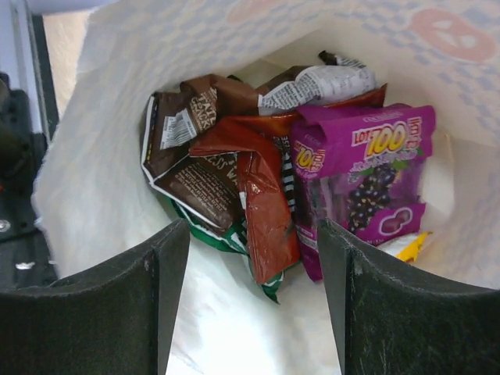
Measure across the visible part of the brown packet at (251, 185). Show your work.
Real size: about 16.0 cm
Endpoints: (218, 122), (292, 264)
Size in pixels = sqrt((292 - 218)^2 + (264 - 122)^2) = 160 px
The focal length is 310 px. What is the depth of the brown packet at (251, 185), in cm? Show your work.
Distance = focal length * real size / size in pixels = 310 * 16.0 / 160 = 31.0 cm
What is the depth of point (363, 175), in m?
0.29
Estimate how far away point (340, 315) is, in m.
0.11
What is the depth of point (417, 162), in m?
0.31
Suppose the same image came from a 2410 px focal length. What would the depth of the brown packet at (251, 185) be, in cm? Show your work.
Distance = focal length * real size / size in pixels = 2410 * 16.0 / 160 = 241.0 cm
